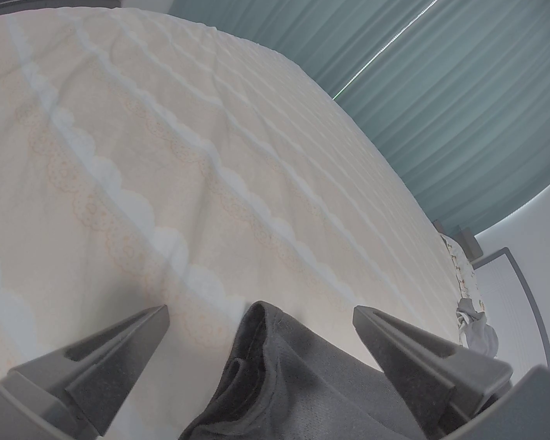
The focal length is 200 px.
* **which nearer the spot at (432, 123) or the spot at (234, 135):** the spot at (234, 135)
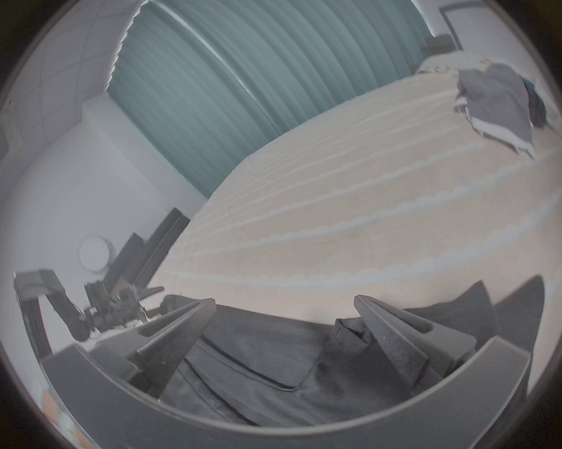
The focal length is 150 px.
* **which nearer the spot at (248, 322) or the spot at (398, 116):** the spot at (248, 322)
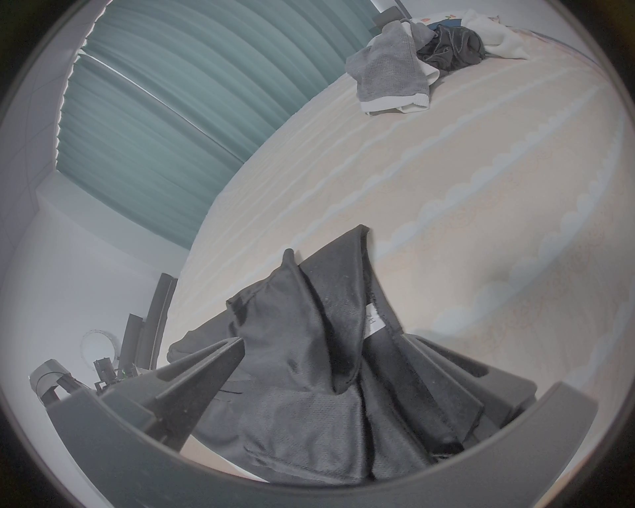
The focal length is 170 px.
* **which nearer the spot at (425, 374) or the spot at (326, 127):** the spot at (425, 374)
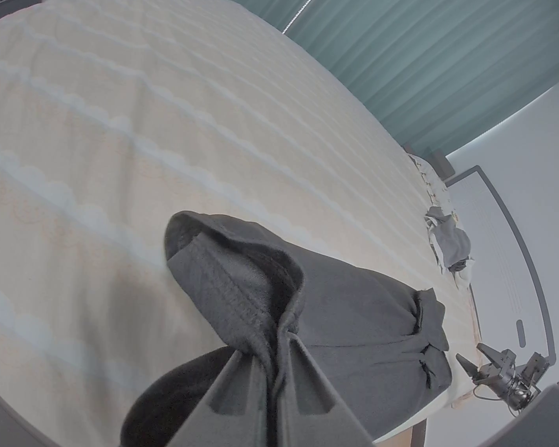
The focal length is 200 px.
* **which nearer the spot at (364, 222) or the spot at (144, 209):** the spot at (144, 209)
